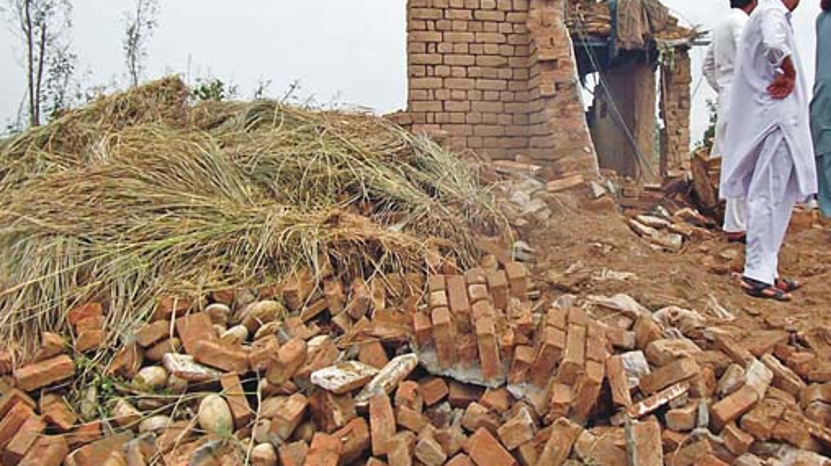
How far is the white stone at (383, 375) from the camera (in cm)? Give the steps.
Edge pixels: (357, 403), (416, 354)
Real size ≈ 26.3 cm
Size in pixels = √((416 - 357)² + (403 - 354)²) = 77 px
Focal length ≈ 940 px
Distance = focal length × real size / size in pixels = 940 × 26.3 / 77 = 321.1 cm
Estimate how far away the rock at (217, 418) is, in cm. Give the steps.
Edge pixels: (215, 393), (215, 437)
Real size ≈ 14.6 cm
Size in pixels = 437 - 393 = 44 px
Distance = focal length × real size / size in pixels = 940 × 14.6 / 44 = 311.9 cm
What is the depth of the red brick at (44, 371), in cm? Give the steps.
Edge pixels: (14, 382), (75, 364)
Real size ≈ 22.8 cm
Size in pixels = √((75 - 14)² + (382 - 364)²) = 64 px
Distance = focal length × real size / size in pixels = 940 × 22.8 / 64 = 334.9 cm
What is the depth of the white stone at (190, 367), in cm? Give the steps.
Edge pixels: (161, 357), (220, 379)
Real size ≈ 21.8 cm
Size in pixels = √((220 - 161)² + (379 - 357)²) = 63 px
Distance = focal length × real size / size in pixels = 940 × 21.8 / 63 = 325.3 cm
